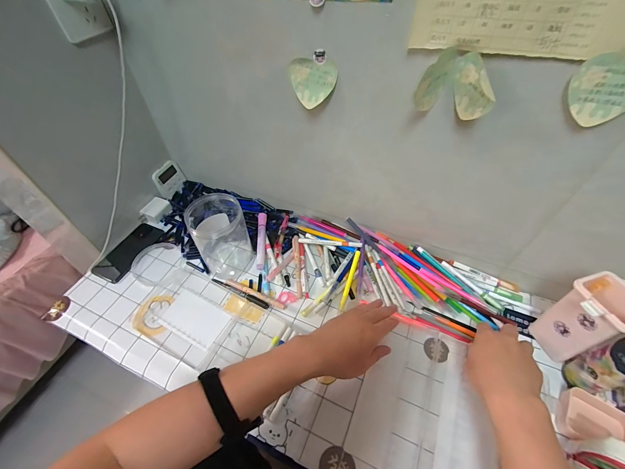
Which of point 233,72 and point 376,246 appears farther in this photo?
point 376,246

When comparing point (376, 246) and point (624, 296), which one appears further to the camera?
point (376, 246)

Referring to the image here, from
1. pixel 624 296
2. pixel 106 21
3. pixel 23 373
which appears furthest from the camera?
pixel 23 373

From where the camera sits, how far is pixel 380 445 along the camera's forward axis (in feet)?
1.364

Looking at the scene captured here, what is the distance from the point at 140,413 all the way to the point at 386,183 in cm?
48.2

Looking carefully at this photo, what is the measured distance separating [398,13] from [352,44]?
0.211 ft

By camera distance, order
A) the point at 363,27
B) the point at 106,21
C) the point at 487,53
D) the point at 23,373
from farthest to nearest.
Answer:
1. the point at 23,373
2. the point at 106,21
3. the point at 363,27
4. the point at 487,53

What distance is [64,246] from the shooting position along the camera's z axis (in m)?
0.964

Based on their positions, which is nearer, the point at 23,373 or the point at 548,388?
the point at 548,388

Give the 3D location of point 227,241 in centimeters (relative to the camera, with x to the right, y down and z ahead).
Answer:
(-19.0, 1.6, 64.3)

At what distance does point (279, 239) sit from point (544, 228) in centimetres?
47.1

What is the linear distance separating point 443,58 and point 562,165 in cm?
21.3

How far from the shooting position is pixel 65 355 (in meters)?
1.152

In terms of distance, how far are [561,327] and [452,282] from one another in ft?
0.538

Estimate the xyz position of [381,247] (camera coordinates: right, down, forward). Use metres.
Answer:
(0.143, 0.027, 0.600)

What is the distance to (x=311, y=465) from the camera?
402 mm

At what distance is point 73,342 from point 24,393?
7.69 inches

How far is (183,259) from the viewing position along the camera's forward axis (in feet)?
2.038

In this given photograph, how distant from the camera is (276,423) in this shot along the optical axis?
43.1 cm

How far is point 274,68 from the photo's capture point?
452 mm

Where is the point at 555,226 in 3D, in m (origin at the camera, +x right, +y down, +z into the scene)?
(0.379, -0.013, 0.459)

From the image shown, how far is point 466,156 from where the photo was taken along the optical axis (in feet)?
1.396

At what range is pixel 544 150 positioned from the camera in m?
0.376
